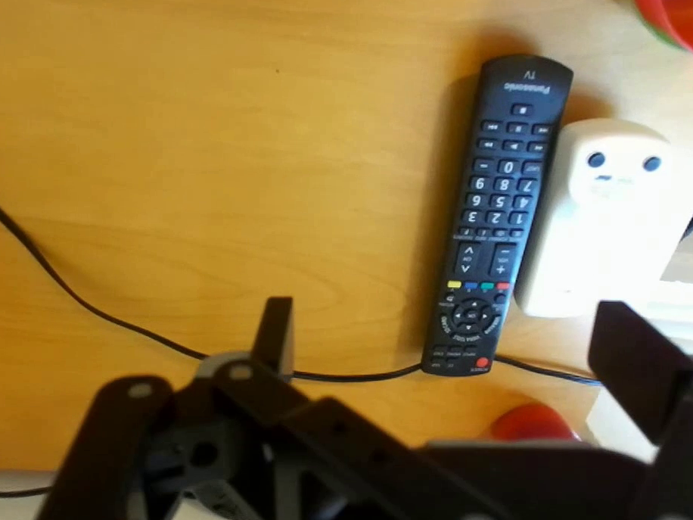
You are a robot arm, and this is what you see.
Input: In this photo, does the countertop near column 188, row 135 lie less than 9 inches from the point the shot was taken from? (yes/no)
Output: No
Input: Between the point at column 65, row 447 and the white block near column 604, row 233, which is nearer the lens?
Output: The white block near column 604, row 233
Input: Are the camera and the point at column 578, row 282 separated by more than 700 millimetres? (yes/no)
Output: No
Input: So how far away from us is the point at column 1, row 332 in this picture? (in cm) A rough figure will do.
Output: 36 centimetres
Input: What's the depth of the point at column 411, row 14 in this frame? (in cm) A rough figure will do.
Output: 29 centimetres
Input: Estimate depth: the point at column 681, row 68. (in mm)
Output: 325 millimetres
